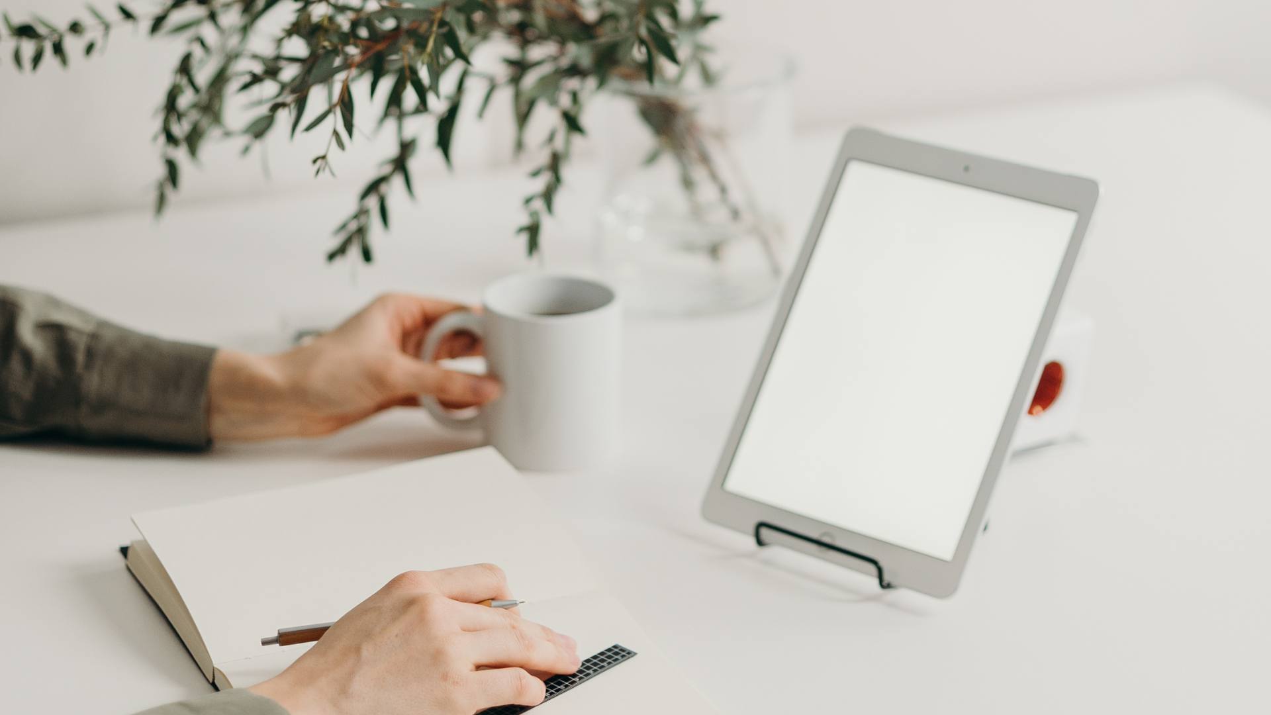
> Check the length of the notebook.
293 millimetres.
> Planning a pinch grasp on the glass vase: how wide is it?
121 millimetres.
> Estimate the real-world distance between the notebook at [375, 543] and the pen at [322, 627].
78 millimetres.
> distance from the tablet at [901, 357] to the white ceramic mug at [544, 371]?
194 millimetres.
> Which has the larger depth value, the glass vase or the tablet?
The glass vase.
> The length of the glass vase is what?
176 millimetres.
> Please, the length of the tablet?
219 millimetres.
